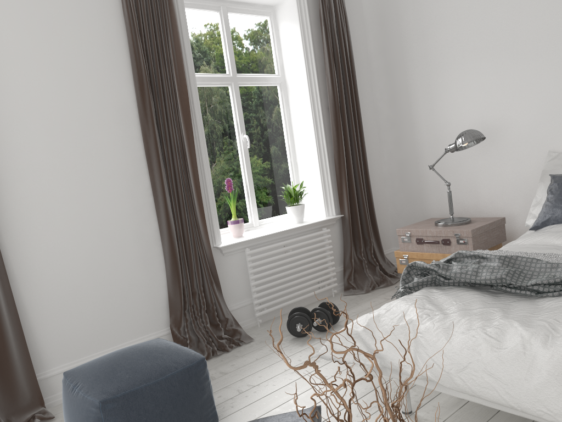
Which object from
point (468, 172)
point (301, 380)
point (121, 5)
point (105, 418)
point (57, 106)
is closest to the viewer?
point (105, 418)

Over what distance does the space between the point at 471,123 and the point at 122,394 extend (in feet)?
11.0

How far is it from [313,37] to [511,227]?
230 centimetres

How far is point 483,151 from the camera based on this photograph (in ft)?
13.1

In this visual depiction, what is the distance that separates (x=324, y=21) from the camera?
4.22m

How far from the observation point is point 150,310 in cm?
324

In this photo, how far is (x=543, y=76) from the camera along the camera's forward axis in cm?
356

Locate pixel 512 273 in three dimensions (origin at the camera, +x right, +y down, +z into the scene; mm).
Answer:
(995, 270, 2089)

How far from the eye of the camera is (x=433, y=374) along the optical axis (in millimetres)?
1842

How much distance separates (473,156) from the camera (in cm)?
407

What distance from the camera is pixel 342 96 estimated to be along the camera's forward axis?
4.28 metres

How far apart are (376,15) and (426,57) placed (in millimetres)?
700

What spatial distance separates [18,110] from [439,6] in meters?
3.31

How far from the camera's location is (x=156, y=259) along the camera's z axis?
10.7 ft

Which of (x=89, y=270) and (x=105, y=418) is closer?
(x=105, y=418)

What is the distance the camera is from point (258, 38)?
4307 millimetres

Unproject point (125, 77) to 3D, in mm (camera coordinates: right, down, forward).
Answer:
(-1011, -868, 3163)

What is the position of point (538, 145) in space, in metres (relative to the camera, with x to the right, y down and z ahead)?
(1.94, -0.49, 3.66)

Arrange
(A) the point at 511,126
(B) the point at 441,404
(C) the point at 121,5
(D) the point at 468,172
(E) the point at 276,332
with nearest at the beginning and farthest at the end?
(B) the point at 441,404, (C) the point at 121,5, (E) the point at 276,332, (A) the point at 511,126, (D) the point at 468,172

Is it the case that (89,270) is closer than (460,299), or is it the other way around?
(460,299)

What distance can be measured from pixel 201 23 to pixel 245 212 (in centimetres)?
159

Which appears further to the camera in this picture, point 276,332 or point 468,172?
point 468,172

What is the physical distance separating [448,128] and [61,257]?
3199 mm
